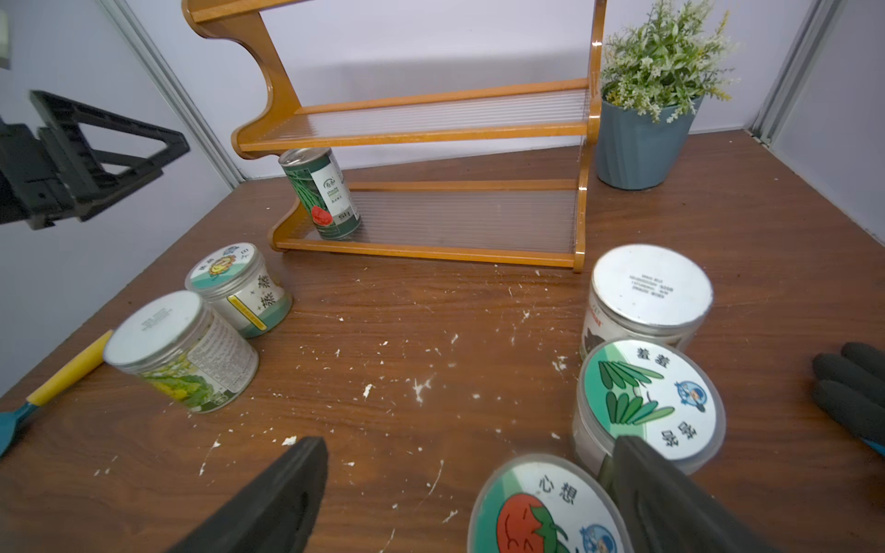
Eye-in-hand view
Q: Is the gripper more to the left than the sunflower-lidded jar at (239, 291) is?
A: nope
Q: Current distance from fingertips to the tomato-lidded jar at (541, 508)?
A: 11.7 centimeters
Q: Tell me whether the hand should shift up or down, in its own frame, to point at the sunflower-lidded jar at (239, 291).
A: down
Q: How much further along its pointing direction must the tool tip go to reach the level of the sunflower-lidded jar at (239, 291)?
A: 26.0 centimeters
